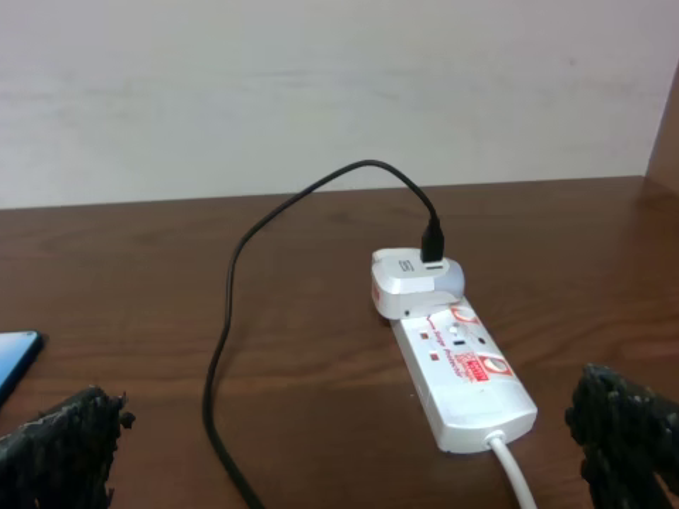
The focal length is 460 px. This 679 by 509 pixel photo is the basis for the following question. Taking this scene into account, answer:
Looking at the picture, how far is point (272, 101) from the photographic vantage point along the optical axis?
55.4cm

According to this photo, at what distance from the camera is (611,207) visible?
0.576 metres

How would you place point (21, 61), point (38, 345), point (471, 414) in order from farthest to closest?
point (21, 61)
point (38, 345)
point (471, 414)

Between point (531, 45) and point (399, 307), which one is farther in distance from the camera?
point (531, 45)

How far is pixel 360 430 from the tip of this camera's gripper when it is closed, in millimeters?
206

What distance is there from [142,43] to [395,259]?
0.388 m

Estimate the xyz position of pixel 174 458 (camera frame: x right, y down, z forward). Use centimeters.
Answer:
(-9.6, 11.9, 26.5)

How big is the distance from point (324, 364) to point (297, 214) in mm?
245

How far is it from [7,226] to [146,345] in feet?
0.942

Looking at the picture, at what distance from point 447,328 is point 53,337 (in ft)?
0.987

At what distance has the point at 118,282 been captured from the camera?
0.413 metres

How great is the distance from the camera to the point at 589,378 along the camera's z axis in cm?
9.0

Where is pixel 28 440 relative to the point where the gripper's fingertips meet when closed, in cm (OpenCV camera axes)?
(-4.7, -0.5, -2.4)

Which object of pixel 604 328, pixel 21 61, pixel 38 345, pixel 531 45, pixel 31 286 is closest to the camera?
pixel 38 345

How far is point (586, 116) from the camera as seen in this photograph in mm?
617

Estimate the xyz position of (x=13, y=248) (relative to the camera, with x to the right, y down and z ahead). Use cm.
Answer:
(-33.5, -0.7, 45.9)

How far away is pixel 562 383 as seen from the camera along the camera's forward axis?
32.4 centimetres

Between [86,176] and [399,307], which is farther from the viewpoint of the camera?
[86,176]

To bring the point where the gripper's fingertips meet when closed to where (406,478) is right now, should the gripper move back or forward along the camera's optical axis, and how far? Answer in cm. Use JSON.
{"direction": "forward", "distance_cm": 16.4}

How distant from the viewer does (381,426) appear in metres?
0.288

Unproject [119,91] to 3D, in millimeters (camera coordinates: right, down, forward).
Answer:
(-257, -191, 526)

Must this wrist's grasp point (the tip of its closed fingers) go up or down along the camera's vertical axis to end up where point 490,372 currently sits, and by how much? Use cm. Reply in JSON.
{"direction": "down", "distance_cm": 4.2}

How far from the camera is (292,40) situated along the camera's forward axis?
523mm

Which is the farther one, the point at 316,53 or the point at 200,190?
the point at 200,190

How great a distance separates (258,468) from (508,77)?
533mm

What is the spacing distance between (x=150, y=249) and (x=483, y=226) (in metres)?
0.361

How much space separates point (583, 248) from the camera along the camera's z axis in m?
0.488
